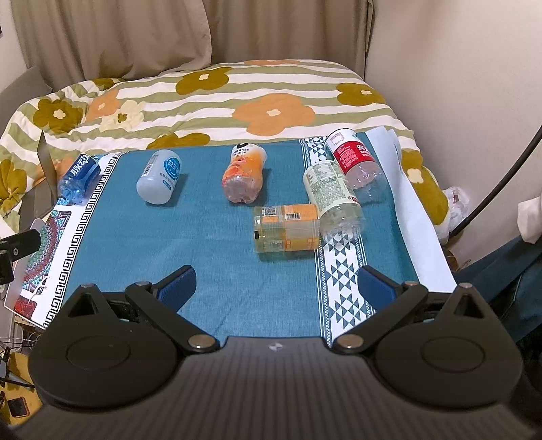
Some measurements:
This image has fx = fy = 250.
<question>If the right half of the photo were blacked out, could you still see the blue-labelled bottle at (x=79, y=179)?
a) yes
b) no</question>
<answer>a) yes</answer>
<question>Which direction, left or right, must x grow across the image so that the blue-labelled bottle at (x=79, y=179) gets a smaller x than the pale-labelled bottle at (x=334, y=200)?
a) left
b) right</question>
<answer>b) right</answer>
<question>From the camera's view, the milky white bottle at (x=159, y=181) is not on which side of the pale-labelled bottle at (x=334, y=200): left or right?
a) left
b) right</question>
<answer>b) right</answer>
